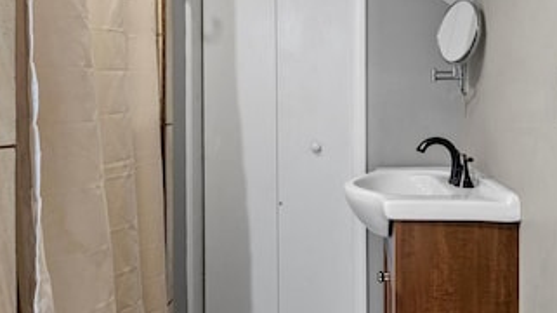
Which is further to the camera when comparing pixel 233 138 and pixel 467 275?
pixel 233 138

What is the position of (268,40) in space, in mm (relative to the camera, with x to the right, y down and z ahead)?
(-43, -496, 2847)

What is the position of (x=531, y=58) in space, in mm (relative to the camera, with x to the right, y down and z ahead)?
(570, -220, 1439)

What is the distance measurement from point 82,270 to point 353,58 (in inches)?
56.4

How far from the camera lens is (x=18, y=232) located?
4.97ft

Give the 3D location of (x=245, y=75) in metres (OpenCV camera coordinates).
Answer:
(-0.14, -0.35, 2.87)

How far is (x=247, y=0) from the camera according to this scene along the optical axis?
9.31 ft

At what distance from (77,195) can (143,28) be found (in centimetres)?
76

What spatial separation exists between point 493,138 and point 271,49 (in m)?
1.20

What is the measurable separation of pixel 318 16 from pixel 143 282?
1320mm

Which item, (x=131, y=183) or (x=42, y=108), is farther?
(x=131, y=183)

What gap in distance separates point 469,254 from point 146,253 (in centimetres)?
103

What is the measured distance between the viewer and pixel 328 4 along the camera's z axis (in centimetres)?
280

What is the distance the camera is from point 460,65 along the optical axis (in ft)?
7.93

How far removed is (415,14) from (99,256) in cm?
157

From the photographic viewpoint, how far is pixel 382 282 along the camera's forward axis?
246 cm

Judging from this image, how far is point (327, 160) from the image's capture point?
2872mm

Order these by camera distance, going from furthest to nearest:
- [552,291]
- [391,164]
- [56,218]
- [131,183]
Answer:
[391,164] > [131,183] > [56,218] > [552,291]

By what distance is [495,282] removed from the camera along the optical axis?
1.66m

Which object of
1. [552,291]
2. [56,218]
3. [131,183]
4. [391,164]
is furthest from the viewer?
[391,164]

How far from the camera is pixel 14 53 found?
1.32 m

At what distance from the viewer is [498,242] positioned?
64.8 inches

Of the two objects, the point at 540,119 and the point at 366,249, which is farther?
the point at 366,249
